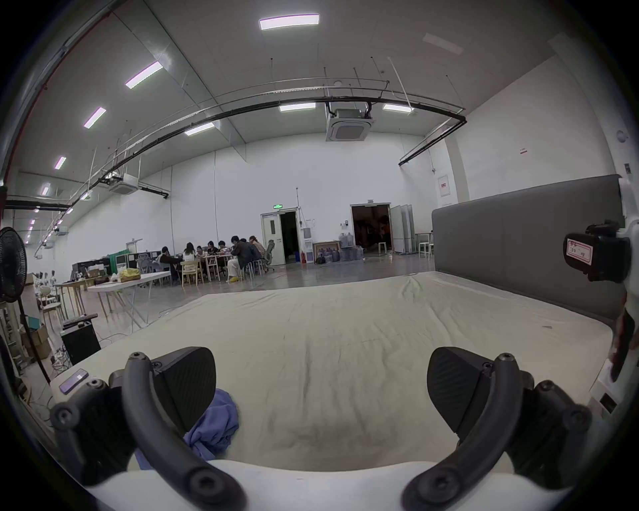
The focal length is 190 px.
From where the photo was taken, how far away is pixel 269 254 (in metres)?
5.813

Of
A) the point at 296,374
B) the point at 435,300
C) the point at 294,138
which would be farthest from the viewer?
the point at 294,138

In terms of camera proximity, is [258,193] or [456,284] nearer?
[456,284]

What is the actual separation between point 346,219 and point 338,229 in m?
0.478

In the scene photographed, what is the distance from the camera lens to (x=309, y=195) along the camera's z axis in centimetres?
709.5

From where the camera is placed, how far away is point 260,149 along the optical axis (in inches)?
266.16

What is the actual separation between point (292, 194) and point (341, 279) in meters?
4.417

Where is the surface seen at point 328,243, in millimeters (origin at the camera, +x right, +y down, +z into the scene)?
(323, -456, 6857)

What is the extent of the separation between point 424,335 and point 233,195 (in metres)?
7.907

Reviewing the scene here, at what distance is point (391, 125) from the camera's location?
20.796 feet

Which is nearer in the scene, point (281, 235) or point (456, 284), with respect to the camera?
point (456, 284)

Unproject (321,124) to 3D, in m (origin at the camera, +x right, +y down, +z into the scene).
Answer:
(0.073, -5.083, 6.182)

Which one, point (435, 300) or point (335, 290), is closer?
point (435, 300)

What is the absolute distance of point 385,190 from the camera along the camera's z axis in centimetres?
722.2

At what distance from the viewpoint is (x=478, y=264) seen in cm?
89.0

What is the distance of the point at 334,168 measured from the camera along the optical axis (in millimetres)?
7033

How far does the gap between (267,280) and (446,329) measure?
179.34 inches

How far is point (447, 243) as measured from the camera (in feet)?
3.918

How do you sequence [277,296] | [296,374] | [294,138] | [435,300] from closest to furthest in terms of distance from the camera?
[296,374], [435,300], [277,296], [294,138]

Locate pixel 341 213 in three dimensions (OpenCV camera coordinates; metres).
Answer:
(0.851, -1.656, 7.224)

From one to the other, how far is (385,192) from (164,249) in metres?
8.201

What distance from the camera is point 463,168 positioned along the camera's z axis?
19.395 feet

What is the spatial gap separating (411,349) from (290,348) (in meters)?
0.390
